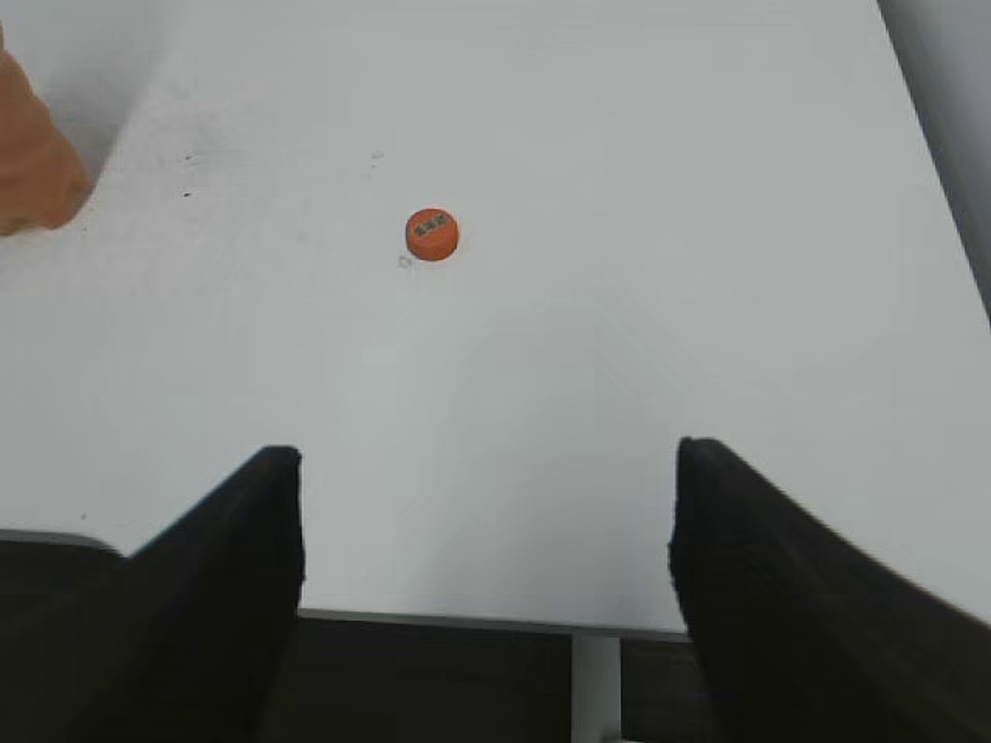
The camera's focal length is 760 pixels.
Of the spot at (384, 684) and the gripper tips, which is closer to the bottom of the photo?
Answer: the spot at (384, 684)
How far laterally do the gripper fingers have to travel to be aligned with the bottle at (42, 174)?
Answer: 225 millimeters to the left
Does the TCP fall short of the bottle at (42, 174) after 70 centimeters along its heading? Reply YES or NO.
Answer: NO
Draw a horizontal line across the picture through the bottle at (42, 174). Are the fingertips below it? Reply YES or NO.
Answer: YES
